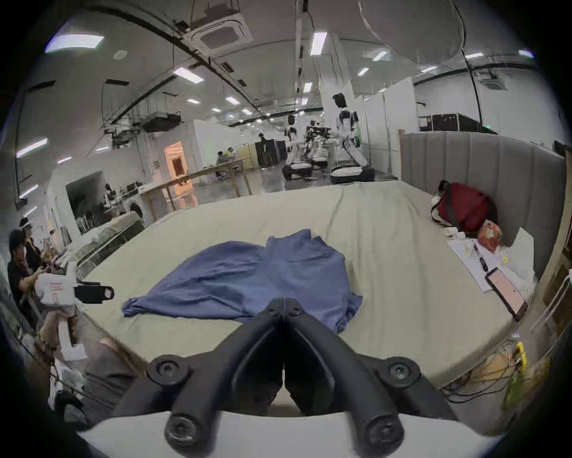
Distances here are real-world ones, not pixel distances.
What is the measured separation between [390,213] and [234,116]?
893.3cm

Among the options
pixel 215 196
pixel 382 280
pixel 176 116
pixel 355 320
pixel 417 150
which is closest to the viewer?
pixel 355 320

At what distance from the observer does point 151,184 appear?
2.25 meters

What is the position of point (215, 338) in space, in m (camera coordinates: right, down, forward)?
(-0.131, 0.202, 0.252)

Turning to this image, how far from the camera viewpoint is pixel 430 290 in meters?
0.25

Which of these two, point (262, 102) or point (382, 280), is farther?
point (262, 102)

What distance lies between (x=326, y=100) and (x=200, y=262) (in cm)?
629.5

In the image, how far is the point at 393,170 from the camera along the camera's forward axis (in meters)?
2.71

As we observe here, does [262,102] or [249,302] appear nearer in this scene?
[249,302]

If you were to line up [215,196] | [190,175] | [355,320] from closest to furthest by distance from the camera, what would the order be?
1. [355,320]
2. [190,175]
3. [215,196]

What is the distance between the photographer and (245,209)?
3.069ft

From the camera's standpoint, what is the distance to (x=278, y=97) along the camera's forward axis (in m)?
6.72

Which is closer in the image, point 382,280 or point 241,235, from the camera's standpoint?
point 382,280

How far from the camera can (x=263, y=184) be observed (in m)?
4.19

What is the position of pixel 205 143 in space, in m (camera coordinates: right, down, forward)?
(-3.563, -3.811, 6.329)

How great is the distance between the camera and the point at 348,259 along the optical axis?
40.4 centimetres

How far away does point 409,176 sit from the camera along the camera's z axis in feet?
2.88

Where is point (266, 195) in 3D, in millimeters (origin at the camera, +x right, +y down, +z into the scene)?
(-140, -240, 1165)

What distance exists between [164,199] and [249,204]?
261.1 centimetres

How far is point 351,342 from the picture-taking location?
0.710ft

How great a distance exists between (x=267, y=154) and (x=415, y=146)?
7.73 meters

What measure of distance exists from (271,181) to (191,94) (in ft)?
22.06

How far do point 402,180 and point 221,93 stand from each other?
27.621ft
